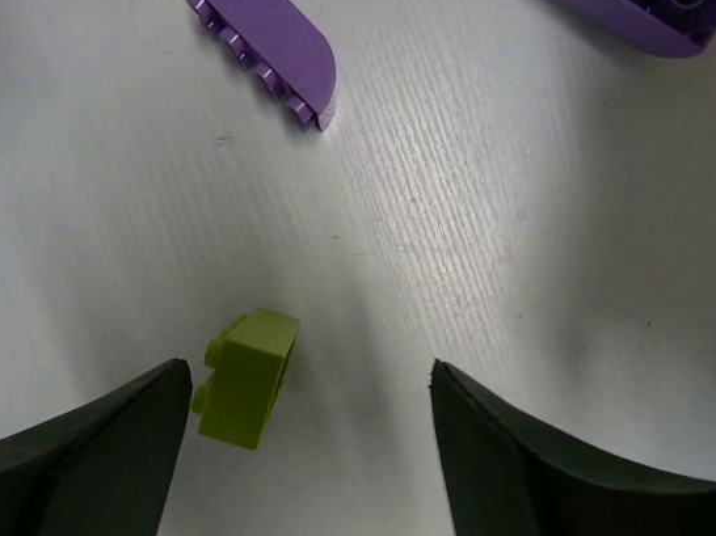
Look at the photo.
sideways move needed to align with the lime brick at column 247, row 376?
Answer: It comes to 1.9 centimeters to the left.
